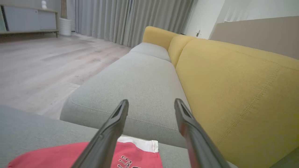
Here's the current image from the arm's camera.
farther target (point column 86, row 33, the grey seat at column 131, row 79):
point column 86, row 33
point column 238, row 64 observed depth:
409 millimeters
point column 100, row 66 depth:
1570 millimeters
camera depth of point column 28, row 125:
263 millimeters
